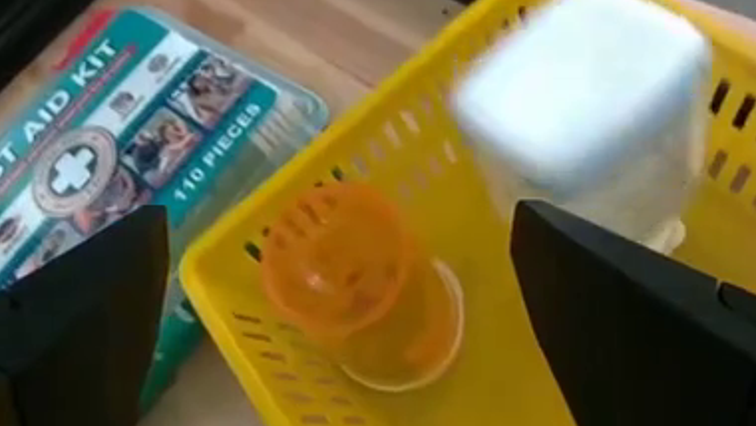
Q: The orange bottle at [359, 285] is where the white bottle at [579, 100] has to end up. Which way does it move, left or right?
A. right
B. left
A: B. left
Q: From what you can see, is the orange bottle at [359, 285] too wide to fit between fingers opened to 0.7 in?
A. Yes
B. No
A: A. Yes
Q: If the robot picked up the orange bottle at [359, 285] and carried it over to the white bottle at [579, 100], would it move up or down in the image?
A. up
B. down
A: A. up
